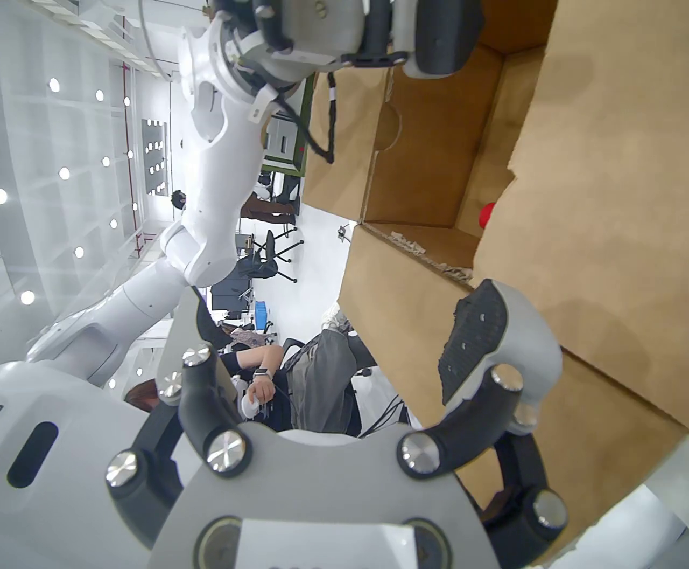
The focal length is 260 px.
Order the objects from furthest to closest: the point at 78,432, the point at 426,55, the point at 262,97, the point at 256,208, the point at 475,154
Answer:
the point at 256,208 → the point at 475,154 → the point at 78,432 → the point at 262,97 → the point at 426,55

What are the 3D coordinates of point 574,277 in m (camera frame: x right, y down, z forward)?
(0.112, 0.000, 0.114)

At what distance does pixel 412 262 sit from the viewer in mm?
224

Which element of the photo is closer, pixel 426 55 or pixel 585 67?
pixel 585 67

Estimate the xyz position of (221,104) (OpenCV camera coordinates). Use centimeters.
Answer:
(-10.7, -15.8, 22.6)

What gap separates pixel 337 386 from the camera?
2.582 ft

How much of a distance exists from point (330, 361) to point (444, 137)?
0.727m

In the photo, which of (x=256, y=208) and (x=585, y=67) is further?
(x=256, y=208)

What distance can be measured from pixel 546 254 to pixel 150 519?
0.178 metres

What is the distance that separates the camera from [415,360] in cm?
21.6

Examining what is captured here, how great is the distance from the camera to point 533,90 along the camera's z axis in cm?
26.1

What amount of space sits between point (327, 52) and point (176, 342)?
0.174m

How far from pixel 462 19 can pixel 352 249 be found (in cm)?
23.6

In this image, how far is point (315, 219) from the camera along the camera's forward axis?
278.6cm

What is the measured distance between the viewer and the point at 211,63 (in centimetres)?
19.4

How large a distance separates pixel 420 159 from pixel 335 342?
697 millimetres

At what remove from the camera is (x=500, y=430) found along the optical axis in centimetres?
6.3

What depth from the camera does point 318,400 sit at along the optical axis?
0.798 m

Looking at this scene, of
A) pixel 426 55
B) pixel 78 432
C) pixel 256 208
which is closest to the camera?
pixel 426 55

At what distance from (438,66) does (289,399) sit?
1.129 meters

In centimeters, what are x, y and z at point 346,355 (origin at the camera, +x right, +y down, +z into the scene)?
(2.9, 26.5, 85.6)

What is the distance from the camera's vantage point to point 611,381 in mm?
100

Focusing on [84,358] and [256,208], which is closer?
[84,358]
